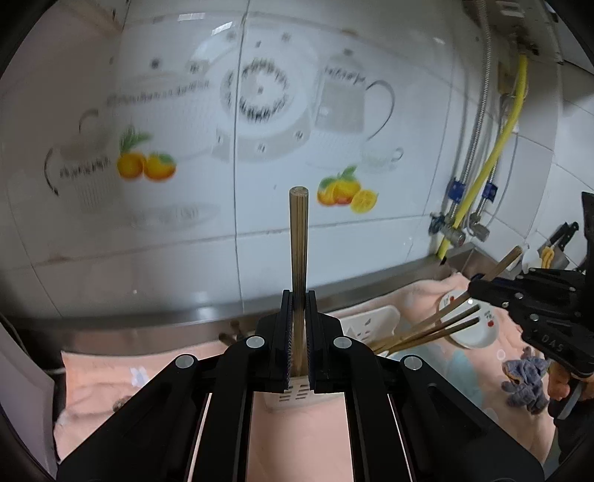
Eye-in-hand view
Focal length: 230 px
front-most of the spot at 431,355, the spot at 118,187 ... The spot at 118,187.
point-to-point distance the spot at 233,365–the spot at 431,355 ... 0.457 m.
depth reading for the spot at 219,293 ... 0.295 m.
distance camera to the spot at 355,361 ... 0.068 m.
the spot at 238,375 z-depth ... 0.061 m.
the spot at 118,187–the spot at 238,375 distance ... 0.221 m.
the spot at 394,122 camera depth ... 0.256 m.
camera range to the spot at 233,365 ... 0.065 m.
